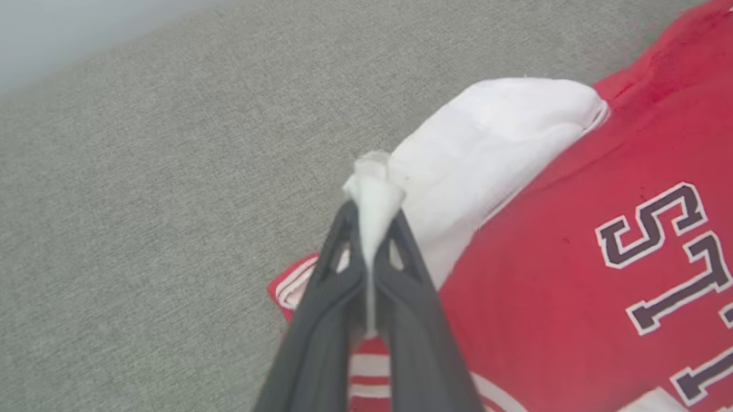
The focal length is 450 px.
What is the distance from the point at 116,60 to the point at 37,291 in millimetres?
180

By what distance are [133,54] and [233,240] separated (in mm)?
190

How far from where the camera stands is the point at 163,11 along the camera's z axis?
484 mm

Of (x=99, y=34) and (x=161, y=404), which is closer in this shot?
(x=161, y=404)

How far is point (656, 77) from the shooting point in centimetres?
26.2

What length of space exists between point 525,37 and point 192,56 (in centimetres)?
23.3

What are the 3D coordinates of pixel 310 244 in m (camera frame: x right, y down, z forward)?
(-0.028, 0.019, 0.227)

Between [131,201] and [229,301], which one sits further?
[131,201]

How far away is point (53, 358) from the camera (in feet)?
0.69

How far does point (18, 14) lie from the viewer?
0.42 m

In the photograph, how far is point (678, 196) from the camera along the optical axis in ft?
0.74

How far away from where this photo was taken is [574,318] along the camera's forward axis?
201mm

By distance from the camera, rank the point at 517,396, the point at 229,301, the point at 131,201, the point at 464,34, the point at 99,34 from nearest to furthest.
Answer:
1. the point at 517,396
2. the point at 229,301
3. the point at 131,201
4. the point at 464,34
5. the point at 99,34

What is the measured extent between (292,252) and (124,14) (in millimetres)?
400

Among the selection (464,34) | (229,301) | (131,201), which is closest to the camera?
(229,301)

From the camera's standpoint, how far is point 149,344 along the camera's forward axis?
20.9 centimetres

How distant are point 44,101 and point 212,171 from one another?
0.16 meters

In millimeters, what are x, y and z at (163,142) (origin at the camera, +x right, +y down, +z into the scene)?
(-121, -39, 269)

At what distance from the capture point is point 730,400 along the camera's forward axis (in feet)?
0.60

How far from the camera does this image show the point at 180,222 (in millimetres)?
239

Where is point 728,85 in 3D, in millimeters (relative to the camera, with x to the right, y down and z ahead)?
(229, -76, 259)

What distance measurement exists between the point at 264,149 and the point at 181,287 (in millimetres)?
87

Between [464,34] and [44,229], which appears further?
[464,34]
